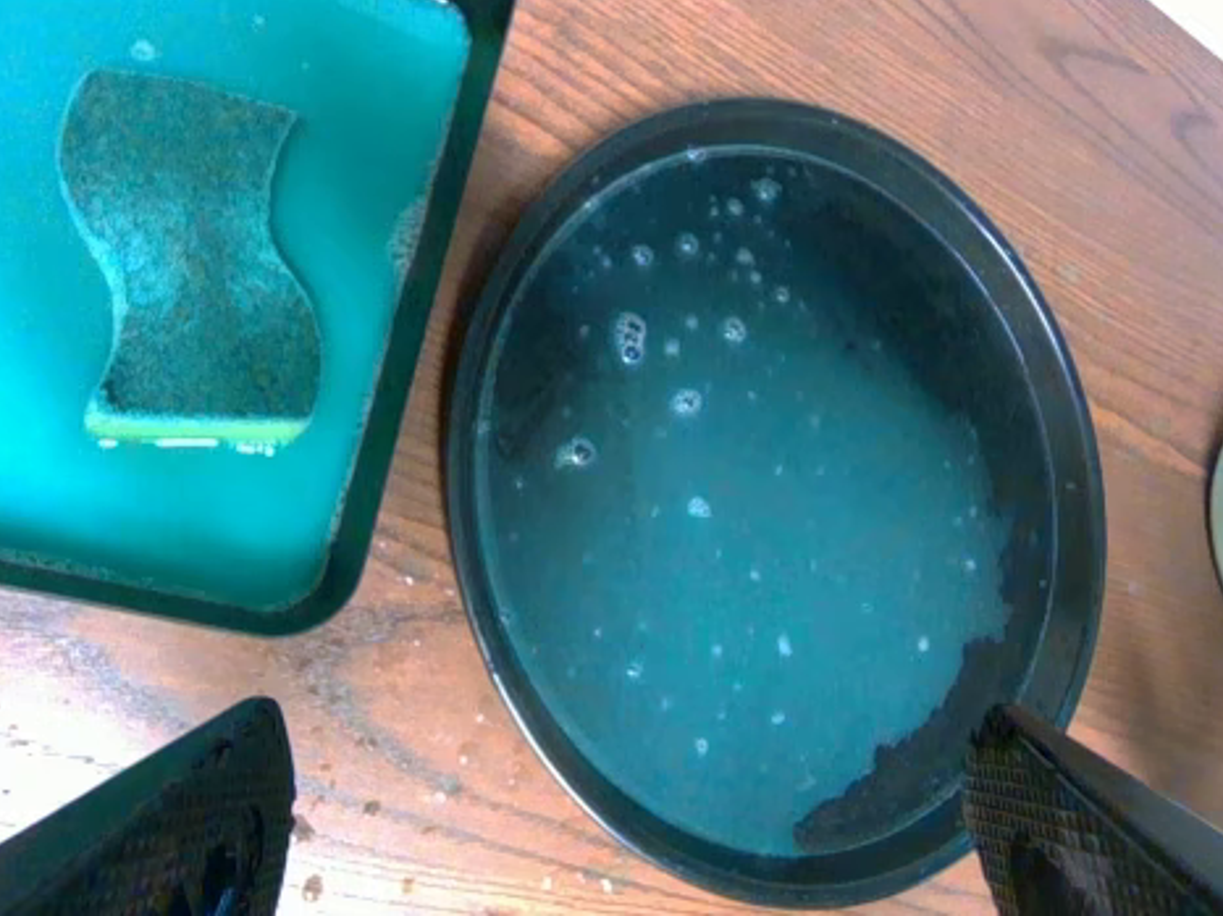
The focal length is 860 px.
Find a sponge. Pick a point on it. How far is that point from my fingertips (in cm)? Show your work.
Where the fingertips would meet: pixel (622, 747), depth: about 9.5 cm
Sponge: pixel (192, 261), depth: about 27.2 cm
Ahead = object depth - fingertip depth = 27.2 - 9.5 = 17.7 cm
Right of the fingertips: about -14.0 cm
Down from the fingertips: about -9.3 cm
Straight-line distance = sqrt(ahead^2 + right^2 + down^2) = sqrt(17.7^2 + (-14.0)^2 + (-9.3)^2) = 24.4 cm
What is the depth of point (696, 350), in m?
0.38
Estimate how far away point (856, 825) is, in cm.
37.7
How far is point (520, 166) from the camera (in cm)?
36.0
